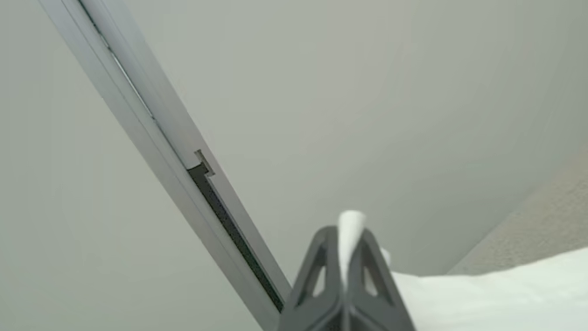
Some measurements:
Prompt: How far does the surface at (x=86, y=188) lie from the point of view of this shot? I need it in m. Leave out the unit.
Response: 0.493

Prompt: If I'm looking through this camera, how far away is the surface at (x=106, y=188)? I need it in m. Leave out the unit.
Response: 0.502

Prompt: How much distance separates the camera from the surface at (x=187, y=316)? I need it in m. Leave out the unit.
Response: 0.546

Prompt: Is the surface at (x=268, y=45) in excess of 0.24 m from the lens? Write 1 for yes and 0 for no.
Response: 1

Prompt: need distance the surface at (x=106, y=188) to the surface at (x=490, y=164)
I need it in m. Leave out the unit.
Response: 0.602

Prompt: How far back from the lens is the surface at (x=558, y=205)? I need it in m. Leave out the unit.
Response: 0.336

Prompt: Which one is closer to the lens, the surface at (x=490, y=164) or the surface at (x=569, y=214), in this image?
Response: surface at (x=569, y=214)

